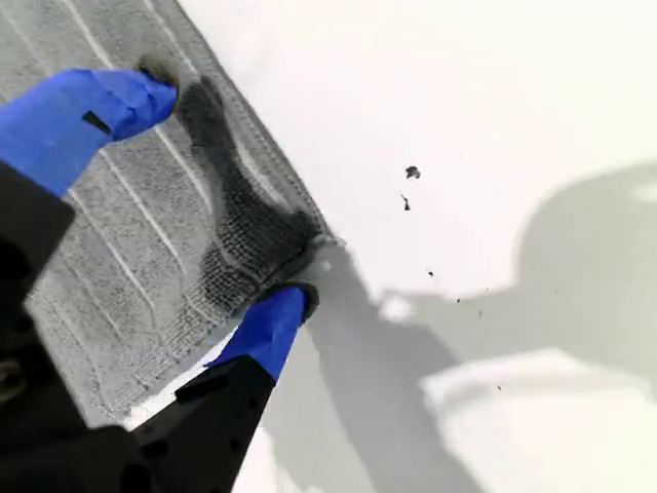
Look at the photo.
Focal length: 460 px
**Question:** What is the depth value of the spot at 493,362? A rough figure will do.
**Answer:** ~130 mm.

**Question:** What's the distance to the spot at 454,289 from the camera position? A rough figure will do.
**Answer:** ~131 mm.

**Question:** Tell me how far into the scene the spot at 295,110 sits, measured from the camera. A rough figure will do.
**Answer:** ~137 mm.

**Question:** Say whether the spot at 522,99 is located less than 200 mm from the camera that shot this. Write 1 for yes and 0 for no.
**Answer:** 1

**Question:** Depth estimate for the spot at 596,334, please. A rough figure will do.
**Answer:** ~117 mm.

